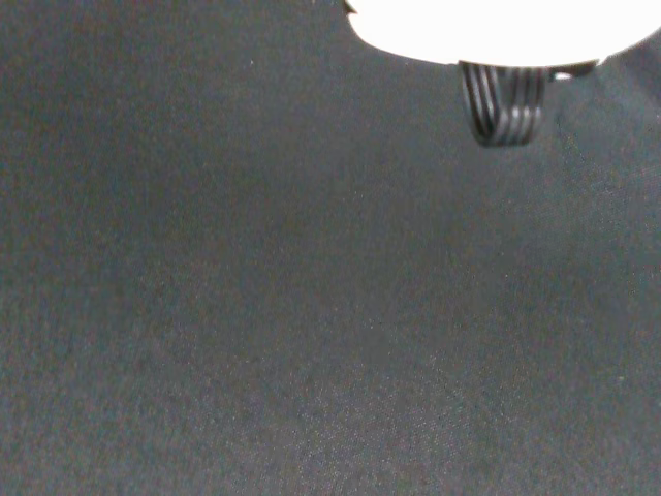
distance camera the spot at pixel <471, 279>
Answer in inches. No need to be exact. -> That's 8 inches.
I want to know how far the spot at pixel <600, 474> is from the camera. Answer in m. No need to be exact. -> Close to 0.20 metres.
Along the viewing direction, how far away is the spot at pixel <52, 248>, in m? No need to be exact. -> Roughly 0.19 metres.
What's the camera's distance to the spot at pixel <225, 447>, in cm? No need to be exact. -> Approximately 19 centimetres.
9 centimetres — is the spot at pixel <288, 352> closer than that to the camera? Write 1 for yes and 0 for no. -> 0
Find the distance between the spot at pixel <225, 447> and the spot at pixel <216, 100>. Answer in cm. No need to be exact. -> They're about 11 centimetres apart.
